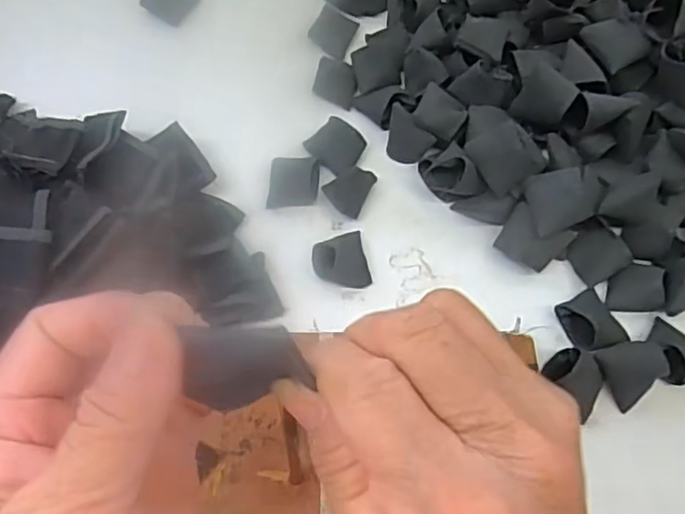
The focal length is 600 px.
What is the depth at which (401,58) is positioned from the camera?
488 millimetres

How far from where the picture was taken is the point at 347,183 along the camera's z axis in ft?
1.417

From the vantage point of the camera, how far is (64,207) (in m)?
0.362

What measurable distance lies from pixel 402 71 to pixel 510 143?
130 millimetres

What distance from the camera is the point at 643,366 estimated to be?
0.385m

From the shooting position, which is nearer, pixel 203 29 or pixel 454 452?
pixel 454 452

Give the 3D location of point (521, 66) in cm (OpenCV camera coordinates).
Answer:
(13.4, -14.3, 46.1)

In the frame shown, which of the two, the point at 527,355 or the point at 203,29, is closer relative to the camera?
the point at 527,355

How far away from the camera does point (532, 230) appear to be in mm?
410

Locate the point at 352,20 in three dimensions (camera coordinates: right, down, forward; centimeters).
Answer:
(0.8, -20.3, 51.9)

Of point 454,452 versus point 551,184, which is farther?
point 551,184

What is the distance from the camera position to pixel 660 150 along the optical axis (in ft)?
1.420

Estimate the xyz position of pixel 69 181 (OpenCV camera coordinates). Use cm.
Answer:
(-17.4, -4.8, 37.6)

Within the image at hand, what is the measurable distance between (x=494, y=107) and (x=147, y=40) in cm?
29.1

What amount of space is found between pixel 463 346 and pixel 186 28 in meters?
0.454

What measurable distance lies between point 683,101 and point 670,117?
0.013m

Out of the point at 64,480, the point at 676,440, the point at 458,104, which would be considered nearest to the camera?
the point at 64,480

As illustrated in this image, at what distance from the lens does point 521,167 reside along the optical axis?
40.9 cm

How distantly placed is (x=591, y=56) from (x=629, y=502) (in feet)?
1.003

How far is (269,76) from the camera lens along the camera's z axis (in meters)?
0.493

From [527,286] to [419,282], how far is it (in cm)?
7.5

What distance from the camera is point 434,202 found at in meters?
0.454

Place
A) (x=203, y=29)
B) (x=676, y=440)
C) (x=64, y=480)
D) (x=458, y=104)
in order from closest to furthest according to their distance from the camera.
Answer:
1. (x=64, y=480)
2. (x=676, y=440)
3. (x=458, y=104)
4. (x=203, y=29)
